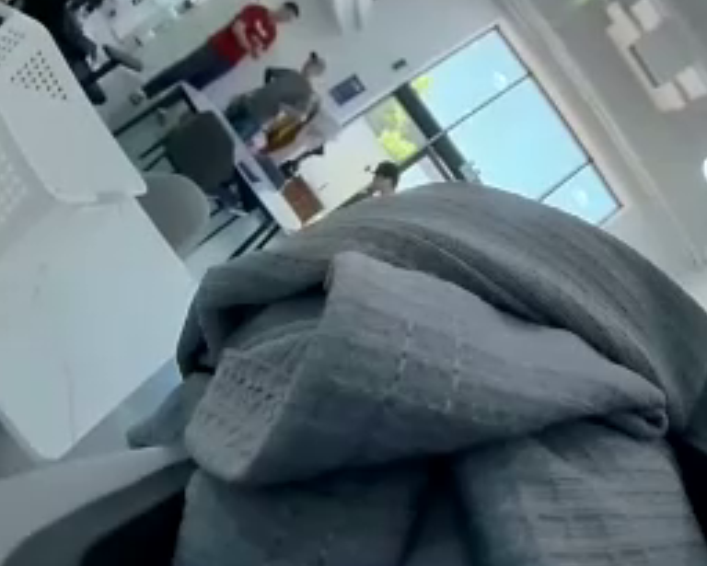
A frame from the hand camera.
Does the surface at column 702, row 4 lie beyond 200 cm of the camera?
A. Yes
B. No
A
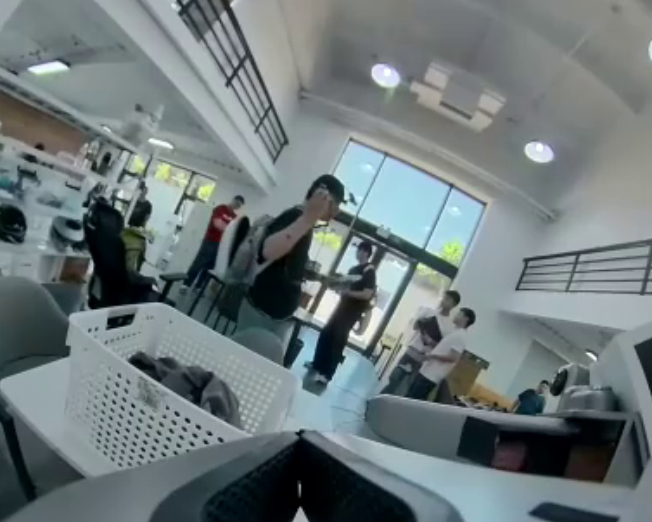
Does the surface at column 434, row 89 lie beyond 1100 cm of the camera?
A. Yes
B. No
B
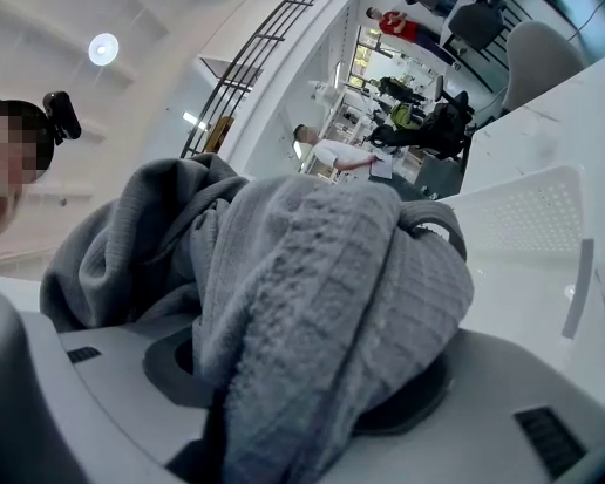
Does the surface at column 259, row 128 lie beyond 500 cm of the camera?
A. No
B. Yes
A
